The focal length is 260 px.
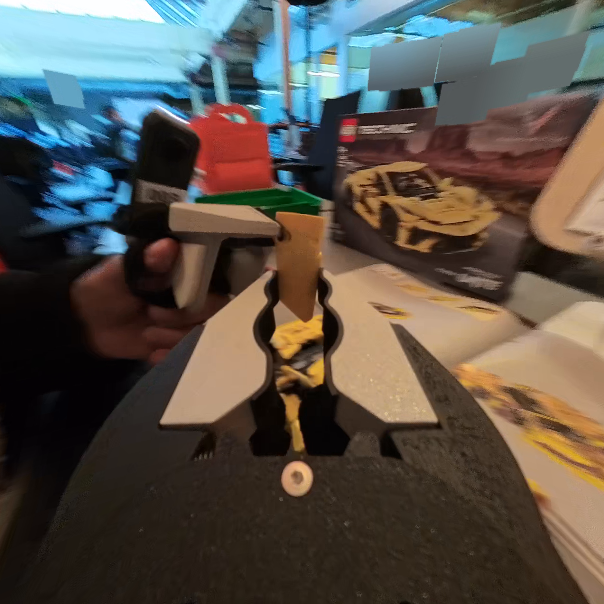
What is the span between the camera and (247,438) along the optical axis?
7.4cm

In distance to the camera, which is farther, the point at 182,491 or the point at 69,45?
the point at 69,45

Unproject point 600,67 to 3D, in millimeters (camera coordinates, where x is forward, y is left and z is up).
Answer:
(2806, -3261, 2570)

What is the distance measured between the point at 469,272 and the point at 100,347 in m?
0.49

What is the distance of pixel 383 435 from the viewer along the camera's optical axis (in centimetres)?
6.3

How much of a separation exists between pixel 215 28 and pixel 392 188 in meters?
6.95

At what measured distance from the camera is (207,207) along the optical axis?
13.3 centimetres

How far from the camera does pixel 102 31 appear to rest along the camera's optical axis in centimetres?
421.3

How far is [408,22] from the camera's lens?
4.24 meters

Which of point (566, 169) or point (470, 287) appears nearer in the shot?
point (566, 169)

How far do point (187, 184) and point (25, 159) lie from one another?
3.54 m

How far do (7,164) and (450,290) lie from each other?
12.233 feet

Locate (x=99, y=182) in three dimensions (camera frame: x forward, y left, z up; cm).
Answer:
(287.0, 224.4, 133.1)

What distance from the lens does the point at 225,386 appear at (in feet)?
0.24

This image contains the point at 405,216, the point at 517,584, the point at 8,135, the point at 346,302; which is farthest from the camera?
the point at 8,135

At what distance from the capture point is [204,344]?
3.40 inches

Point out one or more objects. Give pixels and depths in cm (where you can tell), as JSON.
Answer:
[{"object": "red case", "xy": [230, 151], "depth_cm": 96.6}, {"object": "green bin", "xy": [277, 199]}]

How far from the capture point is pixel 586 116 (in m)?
0.28
